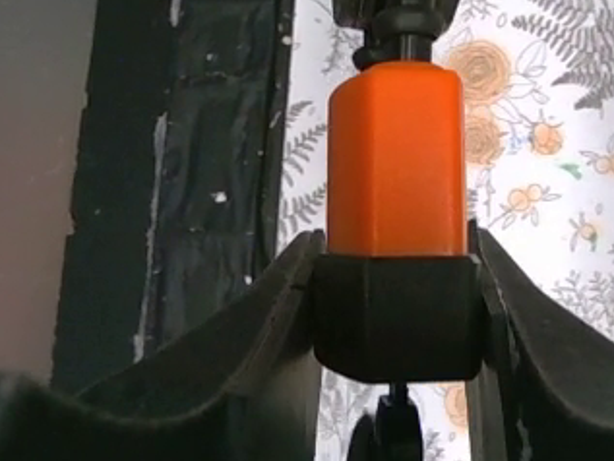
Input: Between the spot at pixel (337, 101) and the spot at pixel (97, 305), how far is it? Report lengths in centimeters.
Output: approx. 39.1cm
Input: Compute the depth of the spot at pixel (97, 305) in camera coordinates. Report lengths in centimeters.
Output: approx. 47.6cm
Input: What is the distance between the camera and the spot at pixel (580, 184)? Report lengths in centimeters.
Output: approx. 41.6cm
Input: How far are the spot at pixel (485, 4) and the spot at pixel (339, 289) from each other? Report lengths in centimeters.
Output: approx. 37.7cm
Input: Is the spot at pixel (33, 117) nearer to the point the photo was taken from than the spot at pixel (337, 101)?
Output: no
